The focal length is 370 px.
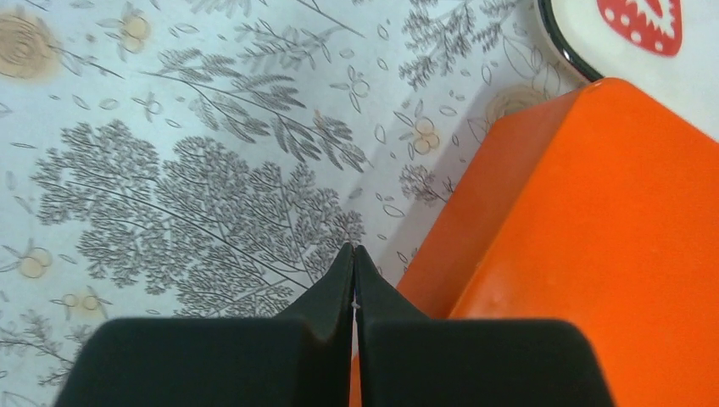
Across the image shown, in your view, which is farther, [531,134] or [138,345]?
[531,134]

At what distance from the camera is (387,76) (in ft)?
0.59

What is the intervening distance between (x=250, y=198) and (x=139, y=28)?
92 mm

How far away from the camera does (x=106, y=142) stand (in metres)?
0.17

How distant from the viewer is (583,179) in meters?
0.13

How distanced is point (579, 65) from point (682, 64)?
0.223 ft

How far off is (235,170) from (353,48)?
8.2 cm

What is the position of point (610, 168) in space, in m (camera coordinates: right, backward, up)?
(0.088, -0.128, 0.014)

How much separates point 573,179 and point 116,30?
20.2 cm

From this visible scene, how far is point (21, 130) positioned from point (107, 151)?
0.04 m

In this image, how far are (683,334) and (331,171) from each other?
15.6 cm

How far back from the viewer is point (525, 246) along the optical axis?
125 millimetres

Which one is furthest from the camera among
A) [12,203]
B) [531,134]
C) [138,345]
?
[12,203]

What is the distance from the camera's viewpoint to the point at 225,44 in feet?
0.56

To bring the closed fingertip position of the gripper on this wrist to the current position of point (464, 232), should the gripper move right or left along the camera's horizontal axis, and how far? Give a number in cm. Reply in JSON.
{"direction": "right", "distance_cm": 4.4}

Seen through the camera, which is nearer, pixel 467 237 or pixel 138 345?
pixel 138 345

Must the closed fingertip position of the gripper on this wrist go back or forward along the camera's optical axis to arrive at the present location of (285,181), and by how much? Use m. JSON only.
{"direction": "forward", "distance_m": 0.027}

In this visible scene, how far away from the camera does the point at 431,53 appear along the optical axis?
181mm

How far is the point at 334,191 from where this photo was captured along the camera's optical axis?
17.9 cm

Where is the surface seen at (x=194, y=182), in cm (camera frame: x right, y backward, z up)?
(-7.9, -17.2, 1.2)

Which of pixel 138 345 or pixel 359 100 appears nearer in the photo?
pixel 138 345

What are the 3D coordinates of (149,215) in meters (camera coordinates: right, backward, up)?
(-0.100, -0.171, -0.004)

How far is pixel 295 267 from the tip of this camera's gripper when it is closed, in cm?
4.4

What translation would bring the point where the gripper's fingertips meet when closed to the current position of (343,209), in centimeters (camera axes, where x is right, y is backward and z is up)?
(-0.7, -3.1, 1.8)

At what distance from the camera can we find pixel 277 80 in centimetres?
17.3

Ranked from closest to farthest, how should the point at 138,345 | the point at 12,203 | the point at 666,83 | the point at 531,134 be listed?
the point at 138,345
the point at 531,134
the point at 12,203
the point at 666,83

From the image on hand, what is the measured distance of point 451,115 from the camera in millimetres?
183
